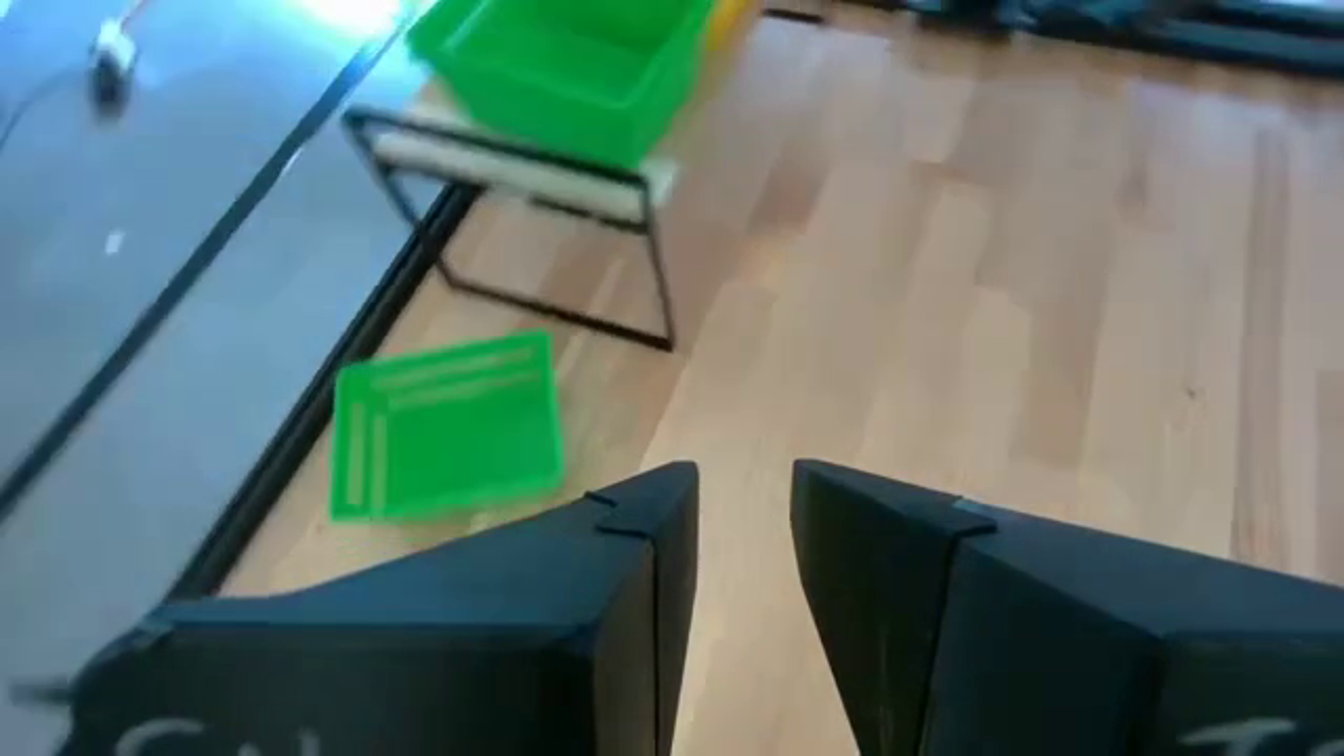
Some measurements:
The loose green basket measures 15.6 cm across.
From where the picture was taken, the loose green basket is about 51.2 cm away.
